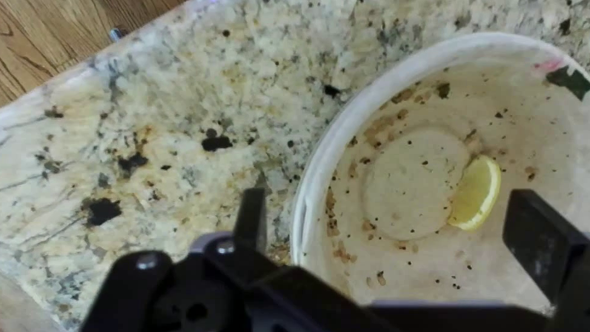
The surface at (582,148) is five centimetres above the counter.
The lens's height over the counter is twenty-six centimetres.
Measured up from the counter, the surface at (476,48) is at six centimetres.
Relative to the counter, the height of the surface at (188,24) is zero centimetres.
